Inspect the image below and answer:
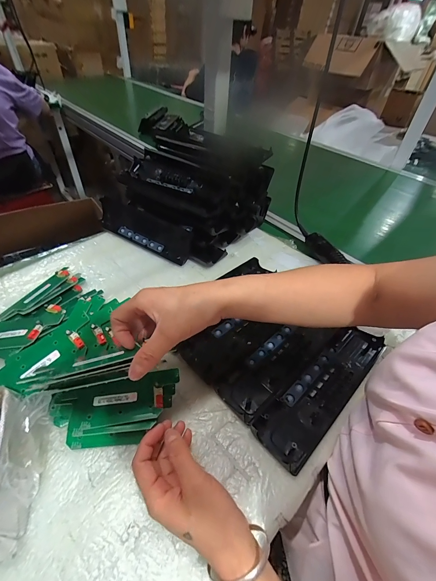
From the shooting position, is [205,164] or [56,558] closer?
[56,558]

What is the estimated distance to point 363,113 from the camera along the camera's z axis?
1.464 meters

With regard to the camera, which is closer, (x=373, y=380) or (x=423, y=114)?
(x=373, y=380)

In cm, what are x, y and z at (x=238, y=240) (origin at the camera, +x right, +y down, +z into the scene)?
(4.7, -11.4, 61.4)

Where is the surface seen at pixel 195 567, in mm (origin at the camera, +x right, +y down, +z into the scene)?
(-21, 253, 247)

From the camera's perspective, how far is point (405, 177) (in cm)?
96.6

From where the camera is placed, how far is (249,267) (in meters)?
0.533

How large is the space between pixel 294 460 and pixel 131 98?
256.3 cm

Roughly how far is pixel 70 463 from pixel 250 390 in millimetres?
222

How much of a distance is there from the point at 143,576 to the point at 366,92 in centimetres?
294.9

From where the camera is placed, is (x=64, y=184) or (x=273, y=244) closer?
(x=273, y=244)

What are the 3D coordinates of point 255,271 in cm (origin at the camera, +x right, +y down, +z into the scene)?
(7.3, -3.8, 53.4)

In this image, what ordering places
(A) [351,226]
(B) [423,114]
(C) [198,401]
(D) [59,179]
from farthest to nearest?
1. (D) [59,179]
2. (B) [423,114]
3. (A) [351,226]
4. (C) [198,401]

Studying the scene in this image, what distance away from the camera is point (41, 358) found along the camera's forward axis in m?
0.330

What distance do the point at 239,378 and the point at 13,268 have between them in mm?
479

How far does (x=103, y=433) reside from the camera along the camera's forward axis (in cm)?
29.8

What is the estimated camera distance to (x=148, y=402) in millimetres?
319

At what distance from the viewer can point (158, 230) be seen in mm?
565

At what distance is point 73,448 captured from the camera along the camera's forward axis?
30.3 cm

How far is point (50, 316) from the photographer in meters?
0.404

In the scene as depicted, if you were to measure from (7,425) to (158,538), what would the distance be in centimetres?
17.9

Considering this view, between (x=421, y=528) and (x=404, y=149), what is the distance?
131.6 centimetres

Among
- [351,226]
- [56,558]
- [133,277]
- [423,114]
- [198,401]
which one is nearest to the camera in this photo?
[56,558]
